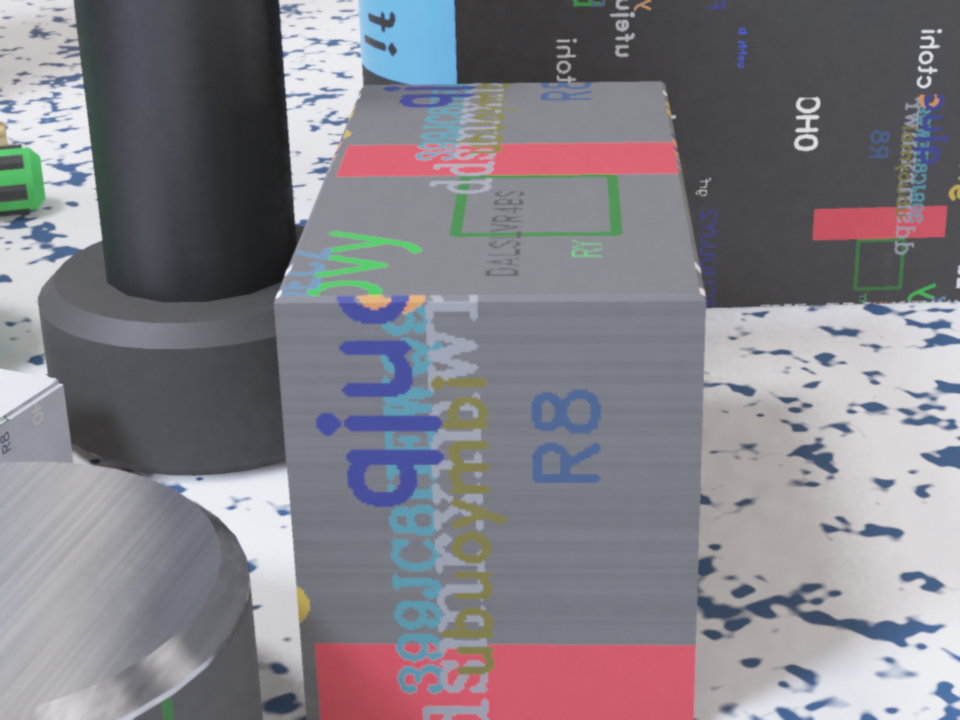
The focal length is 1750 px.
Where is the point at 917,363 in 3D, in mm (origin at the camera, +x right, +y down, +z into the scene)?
(103, 1, 413)

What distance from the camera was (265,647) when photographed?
0.309 metres

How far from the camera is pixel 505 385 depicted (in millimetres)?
261

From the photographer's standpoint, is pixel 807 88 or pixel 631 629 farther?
pixel 807 88

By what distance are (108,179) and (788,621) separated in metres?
0.164

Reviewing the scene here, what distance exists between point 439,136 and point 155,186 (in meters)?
0.064

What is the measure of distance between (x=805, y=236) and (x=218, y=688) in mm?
233

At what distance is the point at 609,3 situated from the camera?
0.414 m

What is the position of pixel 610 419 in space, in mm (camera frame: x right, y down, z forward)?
(20, 9, 262)

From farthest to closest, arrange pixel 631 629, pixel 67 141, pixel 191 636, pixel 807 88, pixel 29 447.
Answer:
pixel 67 141
pixel 807 88
pixel 29 447
pixel 631 629
pixel 191 636

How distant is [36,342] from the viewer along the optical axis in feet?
1.436

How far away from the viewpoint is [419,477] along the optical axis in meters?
0.268

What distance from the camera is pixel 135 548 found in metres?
0.273

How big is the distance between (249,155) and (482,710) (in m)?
0.133

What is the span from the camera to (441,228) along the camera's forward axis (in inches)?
11.13

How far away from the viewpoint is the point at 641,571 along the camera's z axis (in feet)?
0.895
